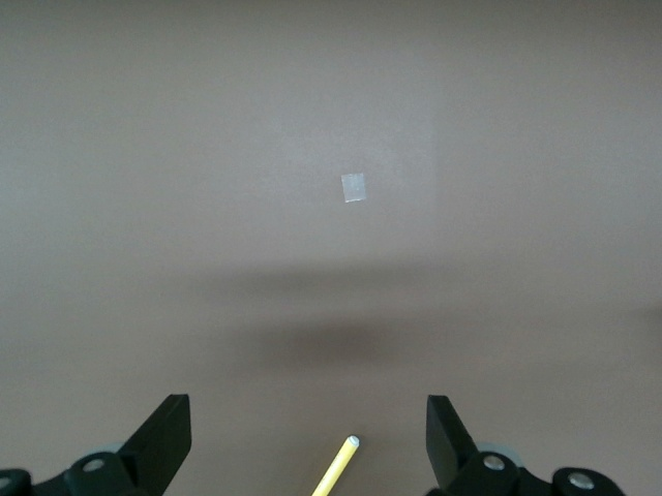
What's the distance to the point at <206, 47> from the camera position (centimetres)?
Approx. 42.6 centimetres.

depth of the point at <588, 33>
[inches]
Approx. 16.7 inches.

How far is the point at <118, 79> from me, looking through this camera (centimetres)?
Approx. 43.0 centimetres.

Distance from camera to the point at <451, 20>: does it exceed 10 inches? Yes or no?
Yes.

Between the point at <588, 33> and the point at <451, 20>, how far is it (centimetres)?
Approx. 14.7 centimetres.

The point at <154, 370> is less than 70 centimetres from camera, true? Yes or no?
Yes.

